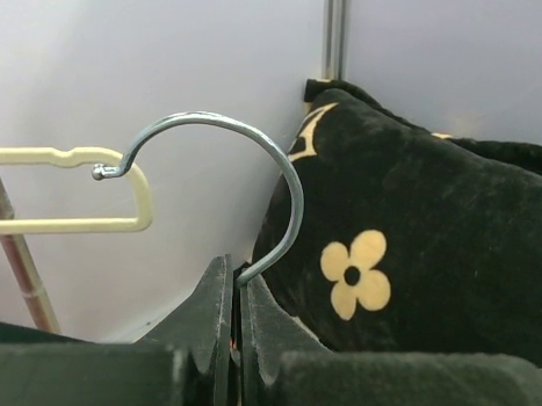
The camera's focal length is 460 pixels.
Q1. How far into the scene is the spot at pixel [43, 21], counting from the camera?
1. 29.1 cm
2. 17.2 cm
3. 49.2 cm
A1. 3.

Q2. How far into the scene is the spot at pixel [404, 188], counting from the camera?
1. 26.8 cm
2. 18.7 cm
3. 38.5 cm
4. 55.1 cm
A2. 4.

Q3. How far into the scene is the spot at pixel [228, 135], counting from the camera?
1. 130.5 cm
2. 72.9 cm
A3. 2.

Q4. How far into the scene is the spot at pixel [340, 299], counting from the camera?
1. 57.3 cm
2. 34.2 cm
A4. 1.

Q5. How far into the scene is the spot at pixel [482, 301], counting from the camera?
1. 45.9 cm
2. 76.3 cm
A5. 1.

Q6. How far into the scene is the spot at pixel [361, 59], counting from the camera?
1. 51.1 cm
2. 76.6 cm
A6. 2.

